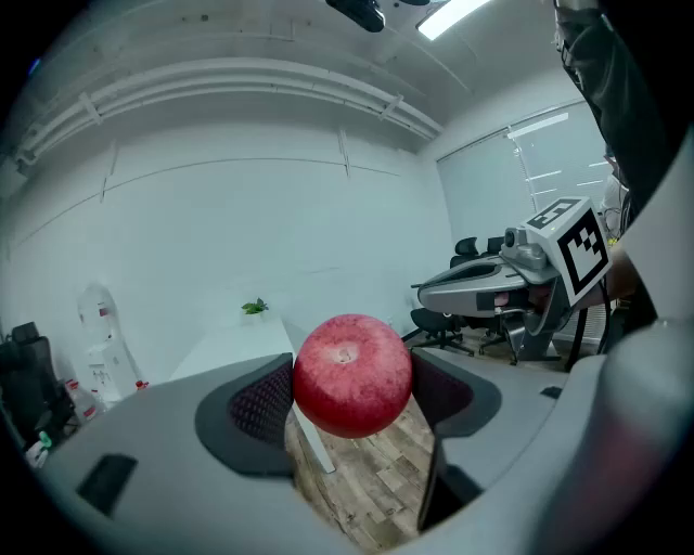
[request] Is the apple @ x=352, y=374 nearer the camera than the point at x=489, y=188, or is it the reverse? Answer in a sentence.
[reply] Depth-wise, of the apple @ x=352, y=374 and the point at x=489, y=188, the nearer is the apple @ x=352, y=374.
[request] Is the point at x=220, y=307 nearer the camera than the point at x=365, y=352, or is it the reverse? Answer in a sentence.
[reply] Depth-wise, of the point at x=220, y=307 and the point at x=365, y=352, the nearer is the point at x=365, y=352.
[request] Is the point at x=330, y=236 nearer the camera than the point at x=428, y=154, or is it the reverse? Answer in a sentence.
[reply] Depth-wise, of the point at x=330, y=236 and the point at x=428, y=154, the nearer is the point at x=330, y=236.
[request] Calculate the distance from the point at x=220, y=307 to the apple @ x=352, y=374. Answer in a sentence.
[reply] The apple @ x=352, y=374 lies at a distance from the point at x=220, y=307 of about 142 cm.
